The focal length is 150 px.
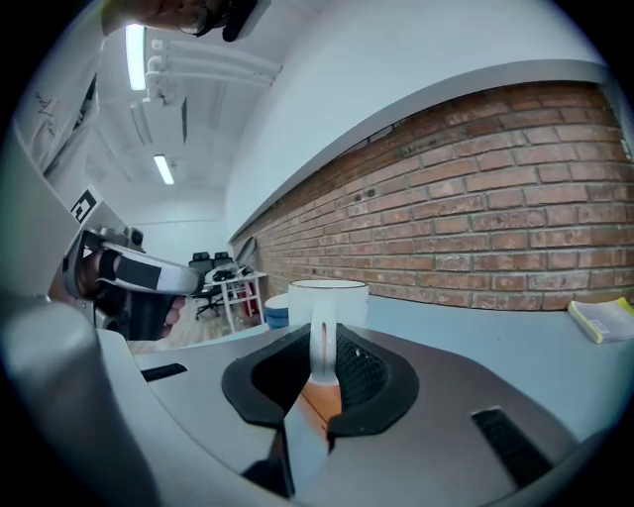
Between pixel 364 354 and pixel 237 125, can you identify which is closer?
pixel 364 354

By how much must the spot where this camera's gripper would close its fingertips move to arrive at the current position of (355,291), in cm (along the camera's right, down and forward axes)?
(3.3, -2.2, 1.1)

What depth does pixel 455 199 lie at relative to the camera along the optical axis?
34.9 centimetres

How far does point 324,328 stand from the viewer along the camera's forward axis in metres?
0.100

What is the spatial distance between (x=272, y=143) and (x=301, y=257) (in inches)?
35.73

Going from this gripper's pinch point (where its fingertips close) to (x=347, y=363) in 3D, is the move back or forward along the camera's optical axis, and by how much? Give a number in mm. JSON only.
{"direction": "back", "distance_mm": 22}

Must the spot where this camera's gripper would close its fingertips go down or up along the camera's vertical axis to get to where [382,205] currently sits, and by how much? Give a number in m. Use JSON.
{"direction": "up", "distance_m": 0.238}

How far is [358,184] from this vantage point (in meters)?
0.616

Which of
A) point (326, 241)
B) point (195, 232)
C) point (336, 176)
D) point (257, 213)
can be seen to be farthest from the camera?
point (195, 232)

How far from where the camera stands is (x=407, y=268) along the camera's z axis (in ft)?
1.622

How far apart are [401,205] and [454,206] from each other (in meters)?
0.176

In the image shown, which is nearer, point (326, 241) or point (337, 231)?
point (337, 231)

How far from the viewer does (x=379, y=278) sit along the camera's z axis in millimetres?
586

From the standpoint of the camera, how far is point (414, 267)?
18.68 inches

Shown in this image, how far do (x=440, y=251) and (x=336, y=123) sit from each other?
2.008 ft

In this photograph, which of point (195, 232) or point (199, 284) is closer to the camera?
point (199, 284)

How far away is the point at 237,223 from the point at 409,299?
97.27 inches

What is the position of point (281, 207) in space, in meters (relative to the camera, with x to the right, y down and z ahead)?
(-0.336, -0.378, 1.182)

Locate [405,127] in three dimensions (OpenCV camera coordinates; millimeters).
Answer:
(303, -463, 412)

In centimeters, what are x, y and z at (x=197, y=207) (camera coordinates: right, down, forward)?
(-328.3, -120.9, 318.7)

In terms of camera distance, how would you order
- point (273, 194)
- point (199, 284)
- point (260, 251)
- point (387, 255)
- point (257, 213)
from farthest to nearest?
point (260, 251), point (257, 213), point (273, 194), point (387, 255), point (199, 284)

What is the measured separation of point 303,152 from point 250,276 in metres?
1.320

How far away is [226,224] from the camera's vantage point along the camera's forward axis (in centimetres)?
344.8

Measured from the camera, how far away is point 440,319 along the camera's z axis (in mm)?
342

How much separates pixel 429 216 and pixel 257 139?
1.727 m

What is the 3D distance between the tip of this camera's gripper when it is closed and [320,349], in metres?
0.019

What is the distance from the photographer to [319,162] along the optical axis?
678 millimetres
